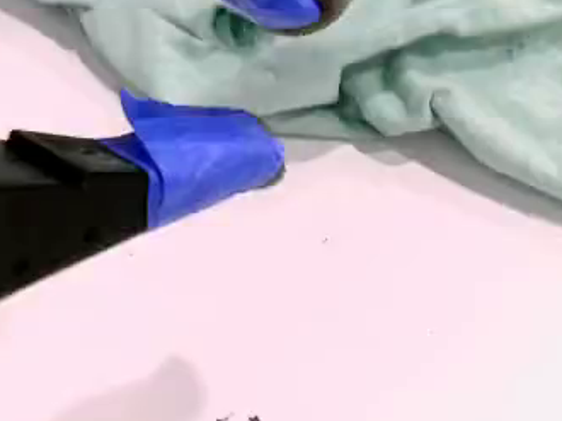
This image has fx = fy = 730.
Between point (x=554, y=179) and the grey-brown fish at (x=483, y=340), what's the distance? I can't tell, because I don't see any grey-brown fish.
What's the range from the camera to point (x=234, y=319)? 0.199 metres, roughly.
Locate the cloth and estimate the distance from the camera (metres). (x=499, y=53), 0.228 metres
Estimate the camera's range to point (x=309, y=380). The depth is 0.194 metres.
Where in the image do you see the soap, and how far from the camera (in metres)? I don't see the soap anywhere in the frame.
